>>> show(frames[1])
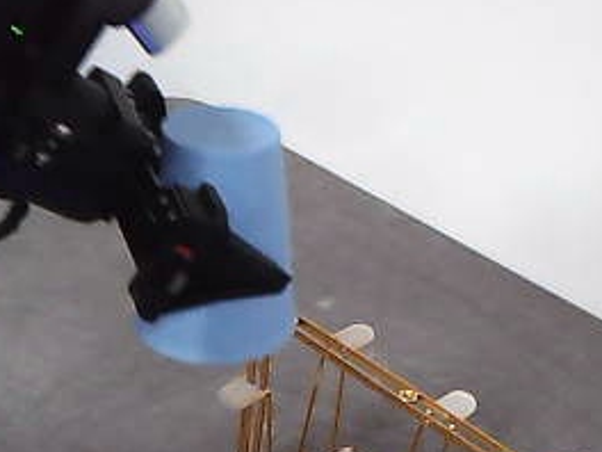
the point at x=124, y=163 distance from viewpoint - 426 millimeters
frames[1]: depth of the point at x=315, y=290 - 920 millimeters
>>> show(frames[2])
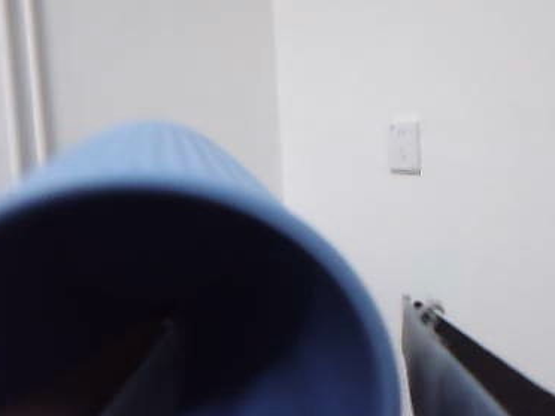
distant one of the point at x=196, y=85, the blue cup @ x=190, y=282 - the point at x=196, y=85
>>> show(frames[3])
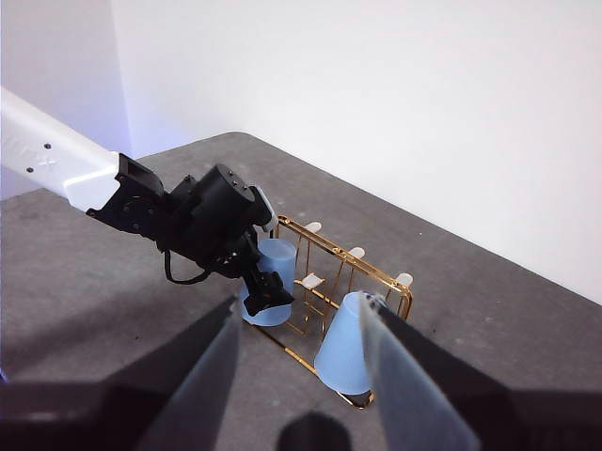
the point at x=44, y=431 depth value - 53 millimeters
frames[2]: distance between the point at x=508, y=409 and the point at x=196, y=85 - 1246 millimeters
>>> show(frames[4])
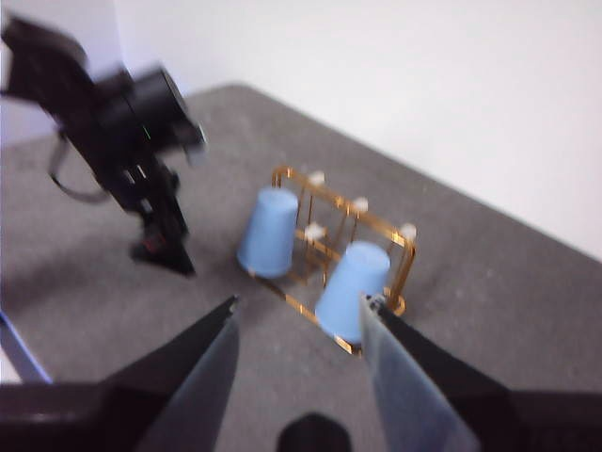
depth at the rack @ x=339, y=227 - 761 millimeters
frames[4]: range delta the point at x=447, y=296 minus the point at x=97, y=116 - 288 millimeters
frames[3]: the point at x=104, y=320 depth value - 631 millimeters
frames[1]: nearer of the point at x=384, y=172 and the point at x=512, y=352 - the point at x=512, y=352
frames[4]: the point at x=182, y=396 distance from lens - 82 millimeters
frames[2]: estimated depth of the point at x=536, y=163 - 926 millimeters
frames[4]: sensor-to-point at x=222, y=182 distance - 820 millimeters
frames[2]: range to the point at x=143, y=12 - 1219 millimeters
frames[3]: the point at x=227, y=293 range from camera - 700 millimeters
